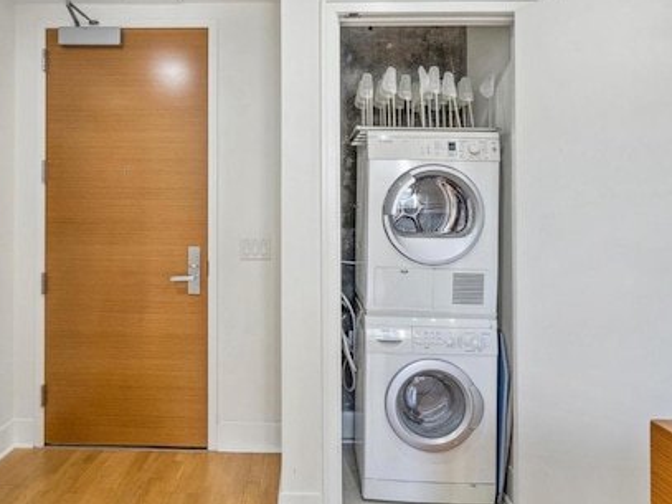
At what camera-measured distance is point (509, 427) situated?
2.34 metres

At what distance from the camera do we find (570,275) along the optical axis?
194 centimetres

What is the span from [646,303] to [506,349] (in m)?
0.70

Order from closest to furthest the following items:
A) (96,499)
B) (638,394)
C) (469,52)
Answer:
(638,394), (96,499), (469,52)

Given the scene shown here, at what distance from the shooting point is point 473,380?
2315 mm

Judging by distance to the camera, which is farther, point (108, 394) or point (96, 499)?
point (108, 394)

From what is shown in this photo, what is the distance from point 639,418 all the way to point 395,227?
1146 millimetres

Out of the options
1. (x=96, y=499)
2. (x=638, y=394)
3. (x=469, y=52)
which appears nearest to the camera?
(x=638, y=394)

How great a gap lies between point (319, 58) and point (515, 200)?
1.03 metres

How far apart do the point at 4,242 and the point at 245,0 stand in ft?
6.29

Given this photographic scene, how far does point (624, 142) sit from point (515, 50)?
0.61 meters

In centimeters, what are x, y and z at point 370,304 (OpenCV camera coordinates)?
(15, 24, 232)

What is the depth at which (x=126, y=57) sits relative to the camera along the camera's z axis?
8.76ft

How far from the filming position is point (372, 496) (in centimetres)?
233

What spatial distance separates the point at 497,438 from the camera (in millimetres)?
2361

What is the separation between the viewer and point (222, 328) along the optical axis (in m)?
2.76

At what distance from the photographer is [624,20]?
1778 mm

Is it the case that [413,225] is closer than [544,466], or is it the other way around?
[544,466]

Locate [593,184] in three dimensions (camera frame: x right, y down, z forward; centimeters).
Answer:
(93, -25, 187)

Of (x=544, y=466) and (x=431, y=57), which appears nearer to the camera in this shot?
(x=544, y=466)

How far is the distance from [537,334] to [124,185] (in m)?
2.23

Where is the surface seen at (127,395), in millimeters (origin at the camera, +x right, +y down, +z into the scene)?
(-1199, 821, 2721)

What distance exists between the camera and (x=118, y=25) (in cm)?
265
